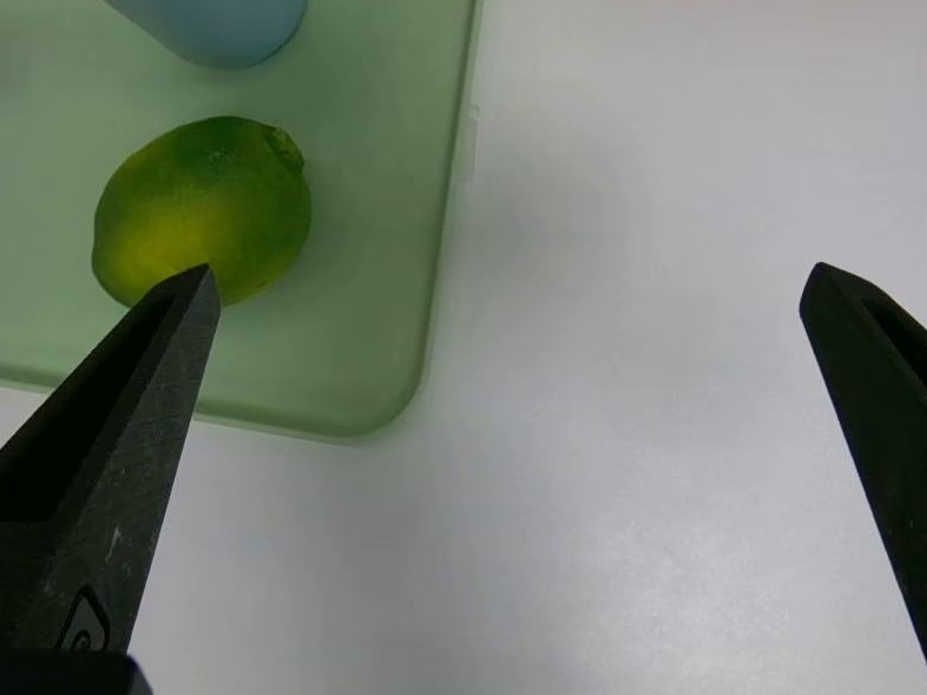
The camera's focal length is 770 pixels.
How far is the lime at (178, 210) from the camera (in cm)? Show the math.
Real size: about 7.6 cm
Edges: (96, 210), (311, 210)
Apparent size = 311 - 96 = 215 px
Depth = focal length * real size / apparent size = 770 * 7.6 / 215 = 27.2 cm
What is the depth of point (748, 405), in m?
0.29
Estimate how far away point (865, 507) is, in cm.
28.6
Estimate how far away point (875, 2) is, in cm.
29.5
